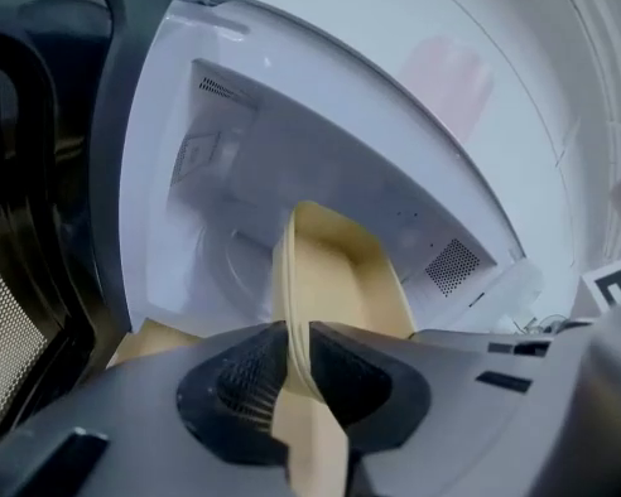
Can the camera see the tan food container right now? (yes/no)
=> Yes.
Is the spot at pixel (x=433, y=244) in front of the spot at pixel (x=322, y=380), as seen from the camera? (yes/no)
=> No.
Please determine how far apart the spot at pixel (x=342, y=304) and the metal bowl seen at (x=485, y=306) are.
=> Not visible.
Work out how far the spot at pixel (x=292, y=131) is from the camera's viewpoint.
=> About 29.0 centimetres.
